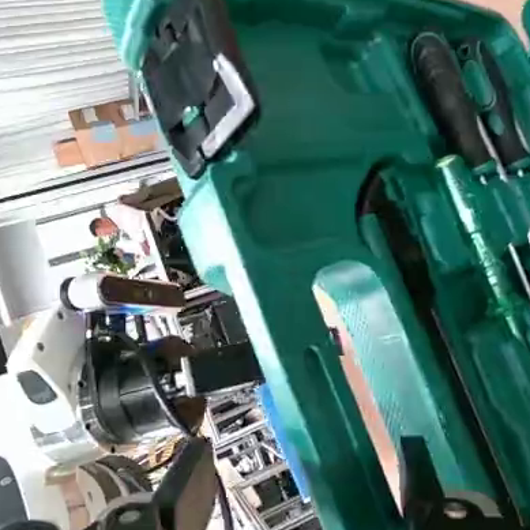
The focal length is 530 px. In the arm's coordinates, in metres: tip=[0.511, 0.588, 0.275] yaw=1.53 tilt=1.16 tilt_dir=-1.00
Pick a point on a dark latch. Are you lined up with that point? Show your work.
Dark latch: pixel (202, 76)
Going straight down, the gripper lands at: (437, 394)
Error right in the image ≈ -0.064 m
Error up in the image ≈ 0.092 m
Image right, in the arm's axes = (cos(yaw), sin(yaw)) = (cos(1.53), sin(1.53)) = (0.041, 0.999)
Image up, in the arm's axes = (-sin(yaw), cos(yaw)) = (-0.999, 0.041)
Move = error right × image right + error up × image up = -0.064 × (0.041, 0.999) + 0.092 × (-0.999, 0.041) = (-0.095, -0.060) m
Target = tip + move = (0.511, 0.588) + (-0.095, -0.060) = (0.416, 0.528) m
Length of the move = √((-0.095)² + (-0.060)²) = 0.112 m
Lined up (within 0.02 m)? 0.112 ≥ 0.02, so no
